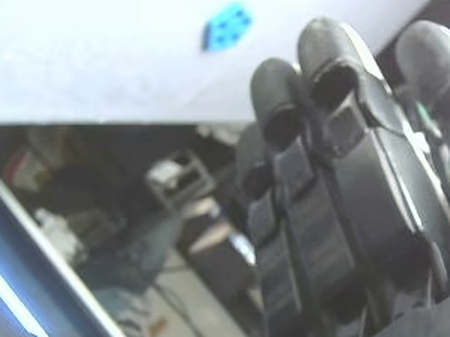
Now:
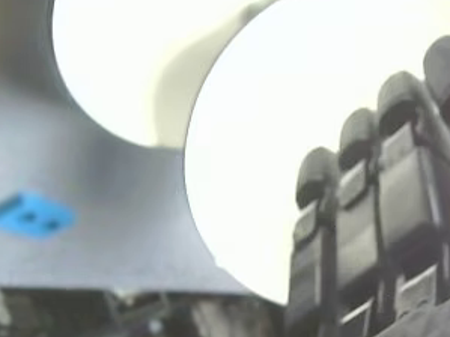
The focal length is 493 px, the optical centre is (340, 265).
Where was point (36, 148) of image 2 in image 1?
out of view
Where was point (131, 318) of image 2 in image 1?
[181, 198]
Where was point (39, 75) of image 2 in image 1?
out of view
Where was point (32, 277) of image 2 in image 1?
out of view
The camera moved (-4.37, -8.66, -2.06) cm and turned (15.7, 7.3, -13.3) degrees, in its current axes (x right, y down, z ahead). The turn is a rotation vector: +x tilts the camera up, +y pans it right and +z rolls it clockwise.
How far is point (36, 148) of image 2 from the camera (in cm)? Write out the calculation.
Match in image 1: out of view, so can't triangulate
Depth ≈ 24.2 cm
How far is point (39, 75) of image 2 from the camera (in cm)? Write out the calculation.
Match in image 1: out of view, so can't triangulate
Depth ≈ 20.4 cm
